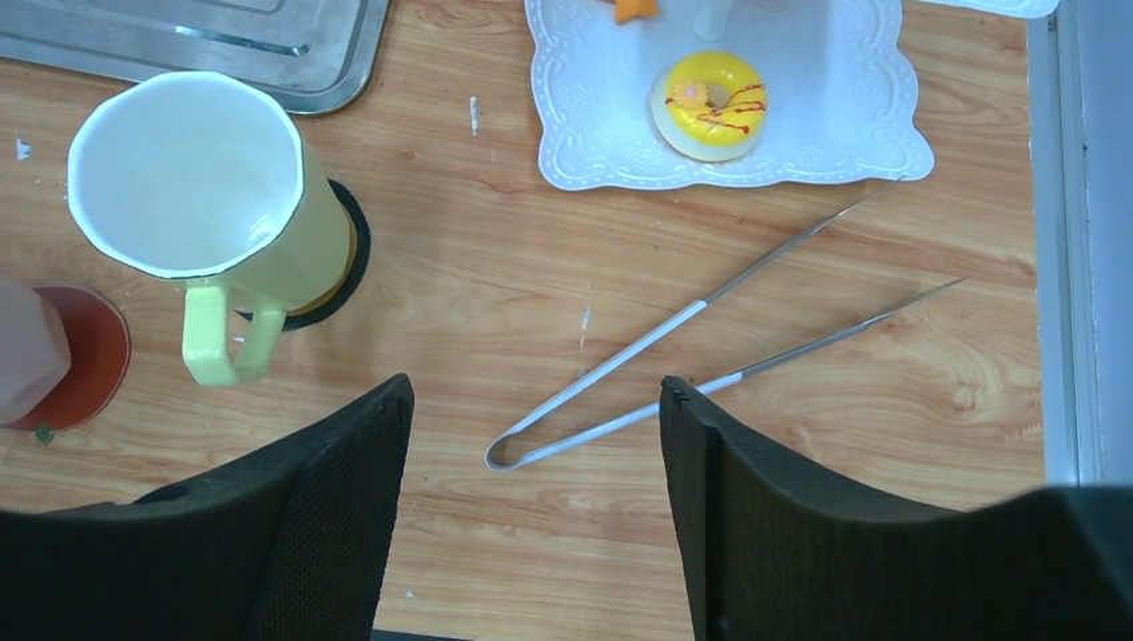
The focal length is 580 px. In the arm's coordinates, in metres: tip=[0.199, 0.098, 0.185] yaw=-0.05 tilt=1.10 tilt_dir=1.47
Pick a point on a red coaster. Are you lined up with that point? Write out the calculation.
Red coaster: at (100, 353)
Where the gripper would land if it went straight down: (521, 421)
Gap right in the picture ≈ -0.224 m
Gap up in the picture ≈ 0.034 m
Picture right, in the arm's axes = (cos(yaw), sin(yaw)) = (cos(-0.05), sin(-0.05)) = (0.999, -0.050)
Picture up, in the arm's axes = (-sin(yaw), cos(yaw)) = (0.050, 0.999)
Move = gap right * picture right + gap up * picture up = -0.224 * (0.999, -0.050) + 0.034 * (0.050, 0.999) = (-0.222, 0.045) m
Target = tip + move = (0.199, 0.098) + (-0.222, 0.045) = (-0.023, 0.143) m
Length of the move = sqrt((-0.222)^2 + 0.045^2) = 0.227 m
Lined up (within 0.02 m)? 0.227 >= 0.02, so no
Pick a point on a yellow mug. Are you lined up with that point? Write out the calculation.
Yellow mug: at (187, 174)
Where the gripper would land if it went straight down: (521, 421)
Gap right in the picture ≈ -0.151 m
Gap up in the picture ≈ 0.104 m
Picture right, in the arm's axes = (cos(yaw), sin(yaw)) = (cos(-0.05), sin(-0.05)) = (0.999, -0.050)
Picture up, in the arm's axes = (-sin(yaw), cos(yaw)) = (0.050, 0.999)
Move = gap right * picture right + gap up * picture up = -0.151 * (0.999, -0.050) + 0.104 * (0.050, 0.999) = (-0.146, 0.111) m
Target = tip + move = (0.199, 0.098) + (-0.146, 0.111) = (0.053, 0.209) m
Length of the move = sqrt((-0.146)^2 + 0.111^2) = 0.183 m
Lined up (within 0.02 m)? 0.183 >= 0.02, so no
